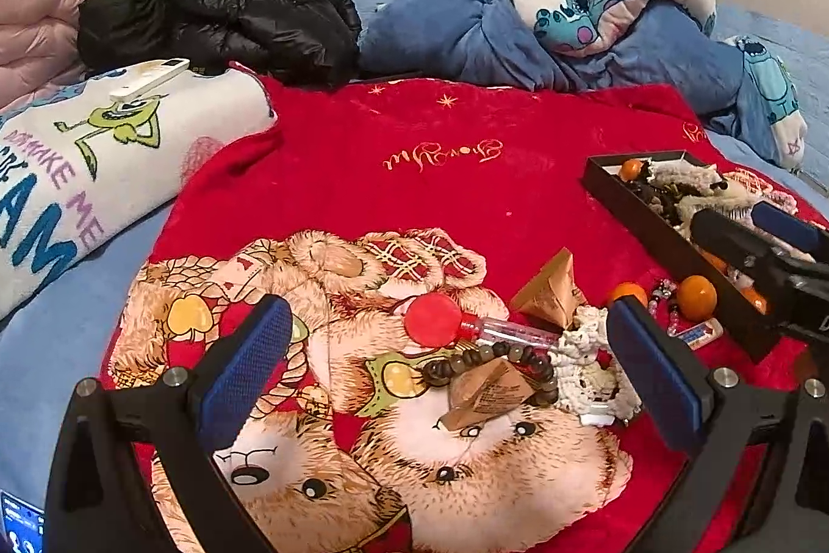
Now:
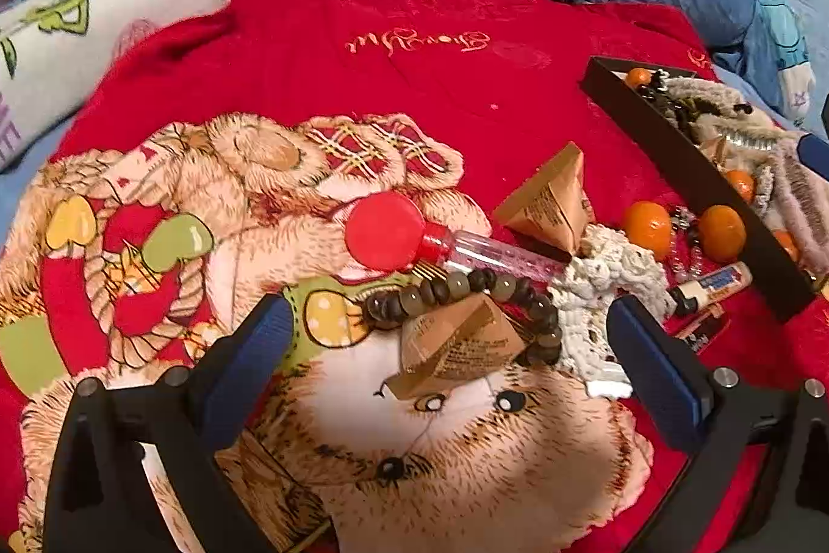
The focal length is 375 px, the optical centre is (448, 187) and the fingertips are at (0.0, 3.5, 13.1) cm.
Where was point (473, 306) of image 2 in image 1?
[496, 364]
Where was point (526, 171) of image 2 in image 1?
[532, 269]
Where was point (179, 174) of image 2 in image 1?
[271, 279]
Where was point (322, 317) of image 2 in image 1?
[395, 379]
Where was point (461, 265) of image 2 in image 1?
[487, 340]
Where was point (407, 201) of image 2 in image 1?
[447, 298]
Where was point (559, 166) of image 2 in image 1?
[555, 266]
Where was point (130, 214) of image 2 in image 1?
[238, 310]
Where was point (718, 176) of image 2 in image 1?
[694, 251]
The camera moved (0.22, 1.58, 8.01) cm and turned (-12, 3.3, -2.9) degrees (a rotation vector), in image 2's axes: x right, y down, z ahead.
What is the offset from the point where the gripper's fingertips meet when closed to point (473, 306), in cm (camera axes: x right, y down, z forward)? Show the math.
In image 1: (496, 364)
Lens distortion: too large to triangulate
Estimated depth ≈ 11.4 cm
Right of the camera = (x − centre x) × depth ÷ focal length = (473 − 448) × 11.4 ÷ 375 = 0.8 cm
Down from the camera = (y − centre y) × depth ÷ focal length = (306 − 187) × 11.4 ÷ 375 = 3.6 cm
Offset = (right, down, depth) − fingertips = (0.8, 3.6, 11.4) − (0.0, 3.5, 13.1) = (0.8, 0.1, -1.7) cm
Is that point where the fingertips would close? yes
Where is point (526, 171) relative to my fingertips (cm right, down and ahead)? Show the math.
In image 1: (532, 269)
Lens distortion: too large to triangulate
Estimated depth ≈ 25.0 cm
Right of the camera = (x − centre x) × depth ÷ focal length = (526 − 448) × 25.0 ÷ 375 = 5.2 cm
Down from the camera = (y − centre y) × depth ÷ focal length = (171 − 187) × 25.0 ÷ 375 = -1.1 cm
Offset = (right, down, depth) − fingertips = (5.2, -1.1, 25.0) − (0.0, 3.5, 13.1) = (5.2, -4.6, 11.9) cm
Is that point where the fingertips would close? no
